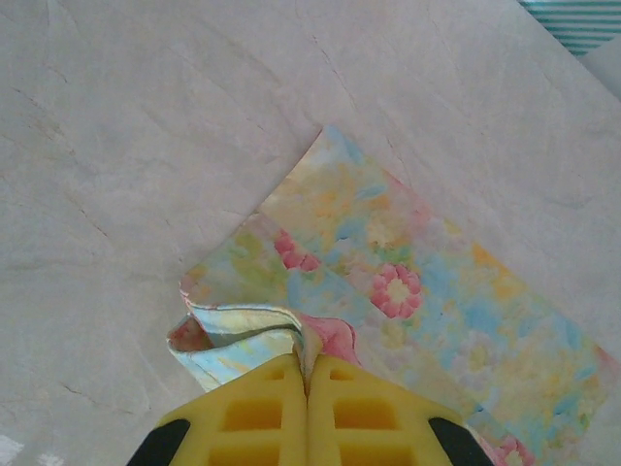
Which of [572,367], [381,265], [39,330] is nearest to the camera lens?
[39,330]

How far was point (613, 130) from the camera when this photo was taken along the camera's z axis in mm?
397

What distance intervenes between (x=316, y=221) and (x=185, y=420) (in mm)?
240

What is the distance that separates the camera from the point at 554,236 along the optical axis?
14.39 inches

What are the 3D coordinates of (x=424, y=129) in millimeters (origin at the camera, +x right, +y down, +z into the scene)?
(105, -92, 333)

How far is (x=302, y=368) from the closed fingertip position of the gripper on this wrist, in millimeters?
12

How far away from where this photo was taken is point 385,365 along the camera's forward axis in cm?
30.5

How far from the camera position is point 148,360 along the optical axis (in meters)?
0.26

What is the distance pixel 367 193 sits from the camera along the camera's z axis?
0.31 m

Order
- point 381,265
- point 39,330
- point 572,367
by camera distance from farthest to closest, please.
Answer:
1. point 572,367
2. point 381,265
3. point 39,330

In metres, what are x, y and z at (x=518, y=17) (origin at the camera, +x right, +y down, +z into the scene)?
(0.211, -0.213, 0.372)

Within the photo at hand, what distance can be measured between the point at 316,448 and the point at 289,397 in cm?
1.2

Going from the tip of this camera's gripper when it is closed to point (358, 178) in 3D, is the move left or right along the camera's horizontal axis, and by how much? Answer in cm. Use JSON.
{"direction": "right", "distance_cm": 4.3}

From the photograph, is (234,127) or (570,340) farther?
(570,340)

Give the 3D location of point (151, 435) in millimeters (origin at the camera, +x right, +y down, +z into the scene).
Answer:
(-23, 31, 57)

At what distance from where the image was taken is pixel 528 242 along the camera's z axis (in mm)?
356

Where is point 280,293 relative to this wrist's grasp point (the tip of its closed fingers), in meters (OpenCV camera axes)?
(-0.019, 0.009, 0.188)

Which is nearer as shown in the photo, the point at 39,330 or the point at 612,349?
the point at 39,330

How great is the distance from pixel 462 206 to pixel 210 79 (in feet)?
0.78

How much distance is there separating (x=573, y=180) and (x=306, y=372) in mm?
409

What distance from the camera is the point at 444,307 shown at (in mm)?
326

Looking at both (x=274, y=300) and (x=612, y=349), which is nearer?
(x=274, y=300)

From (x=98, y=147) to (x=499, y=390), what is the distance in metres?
0.38

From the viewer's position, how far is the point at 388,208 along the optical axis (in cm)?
31.8

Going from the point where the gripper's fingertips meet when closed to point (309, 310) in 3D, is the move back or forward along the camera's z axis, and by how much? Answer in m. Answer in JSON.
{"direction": "forward", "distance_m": 0.195}

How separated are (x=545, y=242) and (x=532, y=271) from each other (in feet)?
0.11

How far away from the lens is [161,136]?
27.1 cm
